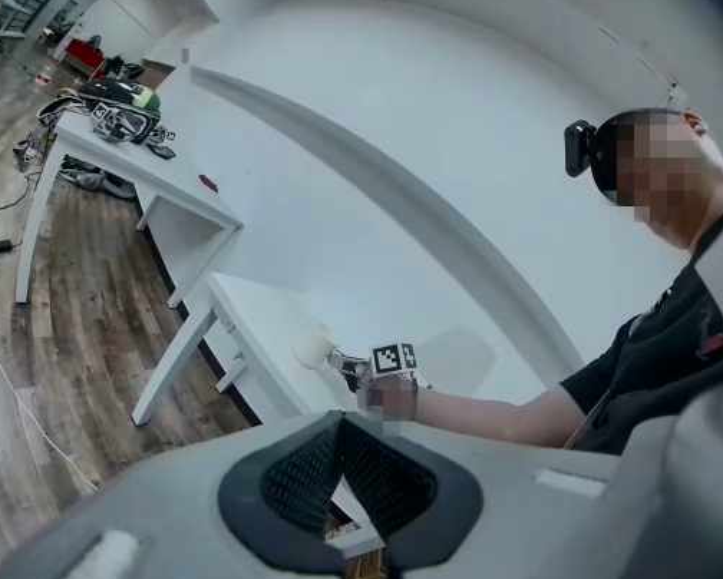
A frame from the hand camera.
Q1. Estimate the camera's range to the spot at pixel (266, 159).
A1. ~115.1 centimeters

Q2. Give me the direct distance from the spot at pixel (367, 125) to the spot at pixel (287, 176).
A2. ~51.0 centimeters

Q3. Which one's nearer, the spot at pixel (287, 176) or the spot at pixel (527, 326)?
A3. The spot at pixel (527, 326)

Q4. Find the distance between the spot at pixel (454, 194) and the camera.
A4. ~82.6 centimeters

Q5. What is the distance between the spot at pixel (266, 159) and the spot at pixel (527, 326), measured point to point?
A5. ~163.8 centimeters

Q6. distance from camera to the spot at pixel (174, 416)?
A6. ~64.5 centimeters

Q7. What's the depth to the spot at pixel (367, 125)?
A7. ~91.9 centimeters

